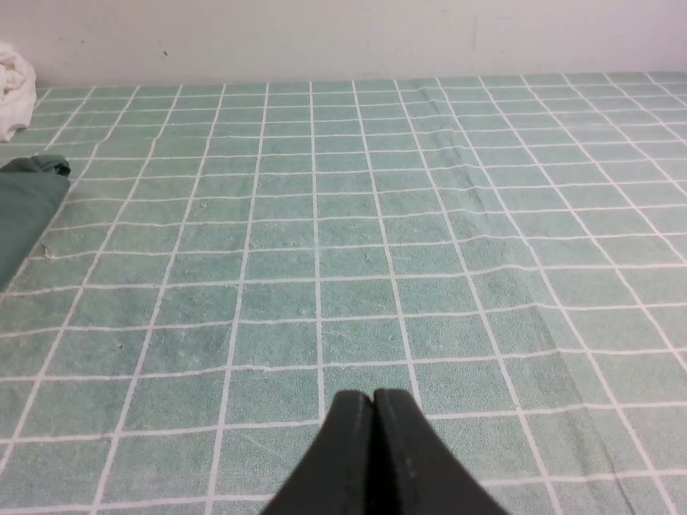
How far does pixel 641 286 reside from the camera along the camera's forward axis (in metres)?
0.406

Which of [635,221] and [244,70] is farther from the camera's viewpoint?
[244,70]

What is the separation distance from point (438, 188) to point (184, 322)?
243mm

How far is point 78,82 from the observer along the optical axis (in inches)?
30.03

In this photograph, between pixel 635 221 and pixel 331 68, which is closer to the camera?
pixel 635 221

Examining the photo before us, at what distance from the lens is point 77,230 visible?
47.6cm

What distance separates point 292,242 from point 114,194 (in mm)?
165

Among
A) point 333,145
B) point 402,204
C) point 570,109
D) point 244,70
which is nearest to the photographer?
point 402,204

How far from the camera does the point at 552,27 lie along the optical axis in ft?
2.417

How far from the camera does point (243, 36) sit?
2.414 feet

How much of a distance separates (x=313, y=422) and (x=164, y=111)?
1.539 ft

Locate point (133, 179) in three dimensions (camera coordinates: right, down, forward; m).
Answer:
(-0.175, -0.065, 0.547)

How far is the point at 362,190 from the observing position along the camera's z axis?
20.74 inches

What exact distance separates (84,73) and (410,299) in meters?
0.546

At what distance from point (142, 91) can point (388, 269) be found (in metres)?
0.448

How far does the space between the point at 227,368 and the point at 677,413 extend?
0.751 ft

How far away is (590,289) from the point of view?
0.405 metres

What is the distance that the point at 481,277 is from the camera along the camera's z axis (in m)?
0.418

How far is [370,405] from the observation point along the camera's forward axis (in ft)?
0.348

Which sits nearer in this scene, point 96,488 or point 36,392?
point 96,488

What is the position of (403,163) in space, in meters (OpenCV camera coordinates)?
(0.053, -0.083, 0.569)

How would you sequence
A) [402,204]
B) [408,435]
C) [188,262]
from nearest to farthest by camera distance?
[408,435], [188,262], [402,204]

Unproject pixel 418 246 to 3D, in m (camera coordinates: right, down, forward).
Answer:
(0.053, -0.008, 0.451)
